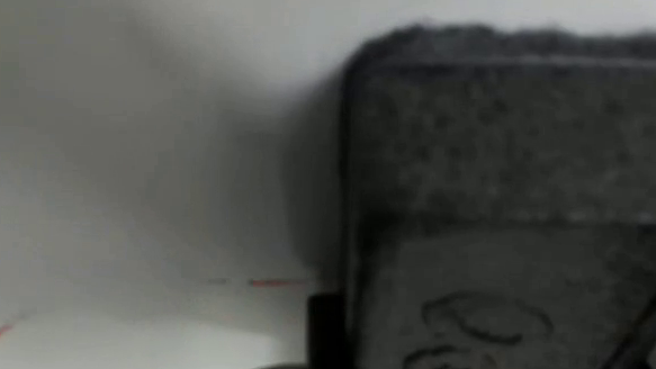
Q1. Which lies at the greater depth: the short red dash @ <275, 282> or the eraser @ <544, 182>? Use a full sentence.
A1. Seen from the camera, of the short red dash @ <275, 282> and the eraser @ <544, 182> the further one is the short red dash.

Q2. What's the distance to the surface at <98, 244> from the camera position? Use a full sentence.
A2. The distance from the camera to the surface at <98, 244> is 0.146 metres.

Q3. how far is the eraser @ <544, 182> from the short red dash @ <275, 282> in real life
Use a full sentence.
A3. The short red dash @ <275, 282> and the eraser @ <544, 182> are 0.070 metres apart.

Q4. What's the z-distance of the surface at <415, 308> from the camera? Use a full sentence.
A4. Measured from the camera, the surface at <415, 308> is 0.116 metres away.

